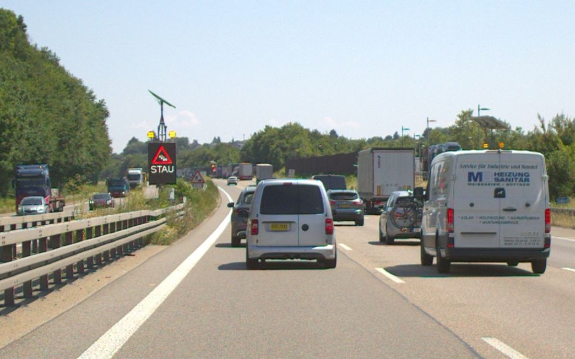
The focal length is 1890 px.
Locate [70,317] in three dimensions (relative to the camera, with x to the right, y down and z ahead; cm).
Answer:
(-262, 166, 2276)

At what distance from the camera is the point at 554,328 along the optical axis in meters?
21.1

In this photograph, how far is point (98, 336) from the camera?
19593 millimetres

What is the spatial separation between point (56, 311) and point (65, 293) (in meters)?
4.21

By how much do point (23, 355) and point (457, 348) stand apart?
4.23m

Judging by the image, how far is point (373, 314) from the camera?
23413mm

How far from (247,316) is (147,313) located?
1528mm

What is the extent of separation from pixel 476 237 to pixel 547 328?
1211 centimetres

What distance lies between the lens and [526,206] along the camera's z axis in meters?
33.2

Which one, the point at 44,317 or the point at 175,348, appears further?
the point at 44,317

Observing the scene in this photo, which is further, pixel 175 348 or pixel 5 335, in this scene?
pixel 5 335

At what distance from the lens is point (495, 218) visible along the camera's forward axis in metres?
33.2

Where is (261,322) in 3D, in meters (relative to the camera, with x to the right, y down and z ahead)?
(-0.30, 1.64, 21.78)

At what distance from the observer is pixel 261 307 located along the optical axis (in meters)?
24.9

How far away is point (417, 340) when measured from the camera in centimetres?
1915

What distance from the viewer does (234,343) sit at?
1887 cm

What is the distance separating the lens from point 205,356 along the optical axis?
57.2 feet

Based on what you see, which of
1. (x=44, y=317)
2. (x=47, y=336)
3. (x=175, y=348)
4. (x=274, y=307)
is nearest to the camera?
(x=175, y=348)

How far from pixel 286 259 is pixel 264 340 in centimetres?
1677

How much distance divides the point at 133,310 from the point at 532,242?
11.2 meters

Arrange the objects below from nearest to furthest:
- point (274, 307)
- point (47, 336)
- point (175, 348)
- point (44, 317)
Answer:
1. point (175, 348)
2. point (47, 336)
3. point (44, 317)
4. point (274, 307)

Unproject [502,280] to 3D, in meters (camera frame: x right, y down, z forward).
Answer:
(3.64, 1.70, 31.95)

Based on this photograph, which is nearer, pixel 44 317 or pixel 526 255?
pixel 44 317
